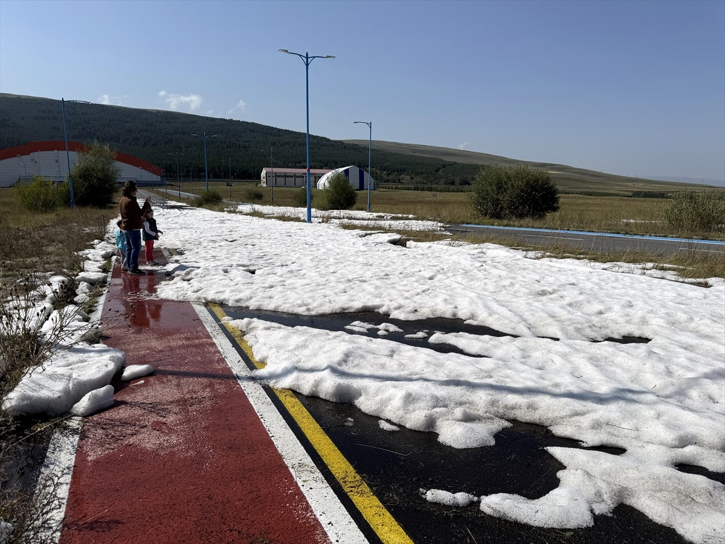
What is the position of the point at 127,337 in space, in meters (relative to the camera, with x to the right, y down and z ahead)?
(-2.93, 0.82, 5.68)

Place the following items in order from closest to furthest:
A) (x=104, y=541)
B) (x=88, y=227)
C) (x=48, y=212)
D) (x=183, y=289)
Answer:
(x=104, y=541) → (x=183, y=289) → (x=88, y=227) → (x=48, y=212)

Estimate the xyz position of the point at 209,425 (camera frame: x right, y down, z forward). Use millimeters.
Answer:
(-1174, 1184, 3506)

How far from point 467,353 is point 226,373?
267 cm

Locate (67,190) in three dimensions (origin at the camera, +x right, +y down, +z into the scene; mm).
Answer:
(-25925, -7138, 40000)

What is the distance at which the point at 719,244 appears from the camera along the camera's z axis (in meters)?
16.2

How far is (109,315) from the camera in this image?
21.6ft

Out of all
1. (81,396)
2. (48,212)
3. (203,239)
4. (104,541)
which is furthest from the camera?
(48,212)

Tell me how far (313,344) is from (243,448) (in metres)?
2.13

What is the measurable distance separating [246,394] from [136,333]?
259 cm

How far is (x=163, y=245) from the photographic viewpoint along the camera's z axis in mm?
15164

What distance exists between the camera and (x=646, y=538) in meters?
2.41

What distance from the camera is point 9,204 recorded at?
139 feet

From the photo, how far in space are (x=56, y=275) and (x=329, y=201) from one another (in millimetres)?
32476

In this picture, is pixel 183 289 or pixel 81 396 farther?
pixel 183 289

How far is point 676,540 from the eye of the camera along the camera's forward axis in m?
2.39

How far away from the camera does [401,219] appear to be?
86.7 feet

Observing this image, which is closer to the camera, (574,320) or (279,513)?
(279,513)

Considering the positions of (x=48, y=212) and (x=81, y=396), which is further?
(x=48, y=212)

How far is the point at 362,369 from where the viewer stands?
4.55 metres

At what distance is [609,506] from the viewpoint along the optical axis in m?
2.66

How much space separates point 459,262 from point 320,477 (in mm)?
8925

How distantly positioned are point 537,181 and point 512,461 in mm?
26087
